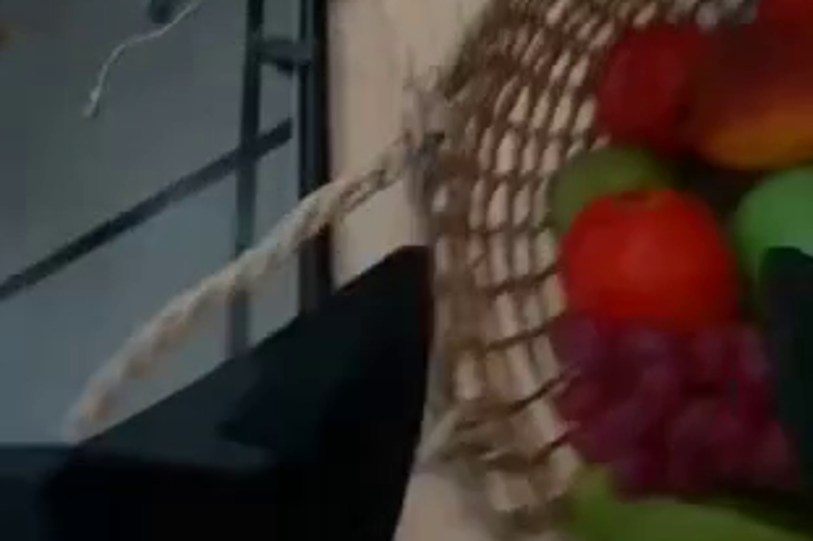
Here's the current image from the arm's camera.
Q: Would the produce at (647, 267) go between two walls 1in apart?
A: No
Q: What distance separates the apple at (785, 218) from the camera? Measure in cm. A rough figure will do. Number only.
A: 33
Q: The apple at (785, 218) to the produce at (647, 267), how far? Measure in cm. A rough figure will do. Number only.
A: 6
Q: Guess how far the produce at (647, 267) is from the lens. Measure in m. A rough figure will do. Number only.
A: 0.32
